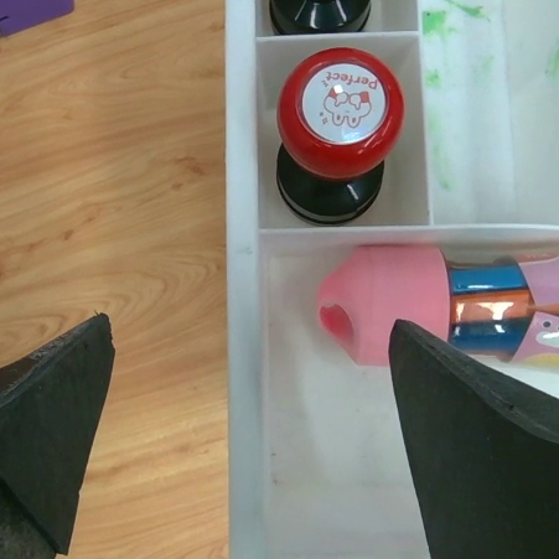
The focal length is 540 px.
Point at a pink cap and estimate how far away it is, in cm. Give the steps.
Position in the image: (386, 286)
Edge pixels: (319, 305), (449, 305)
Apparent size = 449 − 319 = 130 px
Actual size ≈ 4.3 cm
Depth = focal length × actual size ÷ apparent size = 540 × 4.3 ÷ 130 = 17.9 cm
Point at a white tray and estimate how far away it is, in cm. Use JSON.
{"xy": [549, 153], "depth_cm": 19.7}
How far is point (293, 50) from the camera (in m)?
0.172
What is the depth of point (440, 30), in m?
0.223
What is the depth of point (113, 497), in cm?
40.7
